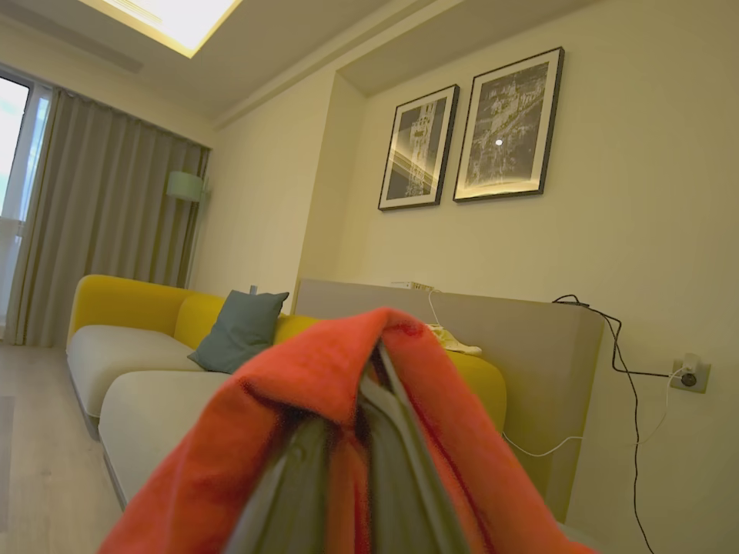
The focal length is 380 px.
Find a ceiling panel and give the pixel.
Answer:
[178, 15]

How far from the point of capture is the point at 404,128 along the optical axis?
216.8cm

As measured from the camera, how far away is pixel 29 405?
1.70 m

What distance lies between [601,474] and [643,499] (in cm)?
11.6

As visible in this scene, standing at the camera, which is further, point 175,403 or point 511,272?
point 511,272

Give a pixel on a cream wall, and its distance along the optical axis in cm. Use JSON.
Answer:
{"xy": [702, 191], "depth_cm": 117.2}

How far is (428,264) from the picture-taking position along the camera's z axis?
186.8 centimetres

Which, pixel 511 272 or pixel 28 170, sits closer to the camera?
pixel 511 272

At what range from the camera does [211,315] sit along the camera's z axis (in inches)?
84.42

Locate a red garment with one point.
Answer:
[285,399]

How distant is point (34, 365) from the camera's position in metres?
2.31

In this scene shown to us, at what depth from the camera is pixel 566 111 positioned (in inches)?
59.67

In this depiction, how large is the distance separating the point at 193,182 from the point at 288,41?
1.52m

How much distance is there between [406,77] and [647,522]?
220.5 cm

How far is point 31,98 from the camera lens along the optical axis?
2.68 meters

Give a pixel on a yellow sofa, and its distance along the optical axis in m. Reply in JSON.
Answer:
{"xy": [123, 304], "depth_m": 2.430}

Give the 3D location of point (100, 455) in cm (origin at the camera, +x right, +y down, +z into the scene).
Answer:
(-103.7, 69.2, 140.4)

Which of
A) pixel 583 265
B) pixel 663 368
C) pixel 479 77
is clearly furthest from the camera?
pixel 479 77

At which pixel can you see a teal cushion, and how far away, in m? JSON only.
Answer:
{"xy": [239, 327], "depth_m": 1.700}

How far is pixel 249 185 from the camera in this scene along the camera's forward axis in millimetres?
2795

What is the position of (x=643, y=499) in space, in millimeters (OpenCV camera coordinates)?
(770, 629, 1104)

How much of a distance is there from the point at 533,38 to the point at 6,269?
368.2cm
